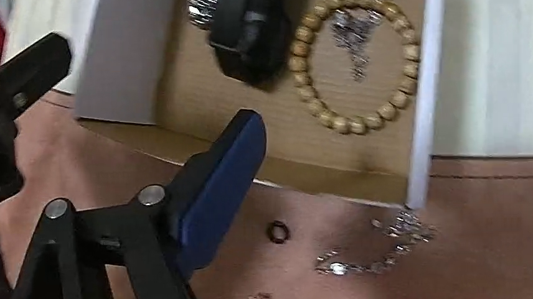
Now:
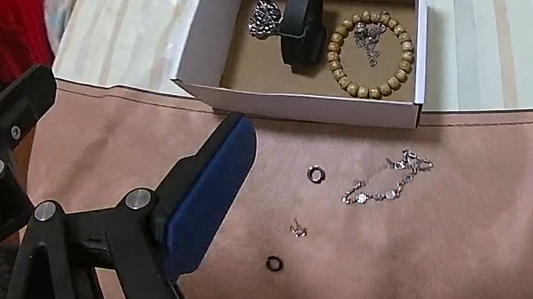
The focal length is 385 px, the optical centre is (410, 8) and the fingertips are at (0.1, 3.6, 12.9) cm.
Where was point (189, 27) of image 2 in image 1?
[93, 23]
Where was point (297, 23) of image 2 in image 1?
[232, 23]
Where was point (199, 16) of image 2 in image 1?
[106, 6]
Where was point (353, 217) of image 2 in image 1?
[329, 289]
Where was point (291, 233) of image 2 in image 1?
[251, 296]
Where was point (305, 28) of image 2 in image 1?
[245, 30]
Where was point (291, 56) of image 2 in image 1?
[234, 67]
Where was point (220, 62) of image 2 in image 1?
[150, 62]
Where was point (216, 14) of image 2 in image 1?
out of view
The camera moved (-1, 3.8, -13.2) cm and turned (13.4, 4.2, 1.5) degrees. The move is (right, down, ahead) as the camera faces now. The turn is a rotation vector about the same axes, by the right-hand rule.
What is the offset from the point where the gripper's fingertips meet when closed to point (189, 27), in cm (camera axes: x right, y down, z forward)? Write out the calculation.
Same point in image 1: (93, 23)
Lens distortion: too large to triangulate
Estimated depth ≈ 25.9 cm
Right of the camera ≈ -16.9 cm
Down from the camera ≈ 1.5 cm
From the fingertips = (right, down, depth) − fingertips = (-16.9, 1.5, 25.9) − (0.1, 3.6, 12.9) = (-17.0, -2.1, 13.0) cm
Would closing now pinch that exact spot? no
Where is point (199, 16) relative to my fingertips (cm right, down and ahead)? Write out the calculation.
Same point in image 1: (106, 6)
Lens distortion: too large to triangulate
Estimated depth ≈ 27.3 cm
Right of the camera ≈ -16.8 cm
Down from the camera ≈ 0.7 cm
From the fingertips = (right, down, depth) − fingertips = (-16.8, 0.7, 27.3) − (0.1, 3.6, 12.9) = (-16.9, -2.9, 14.4) cm
Would closing now pinch that exact spot? no
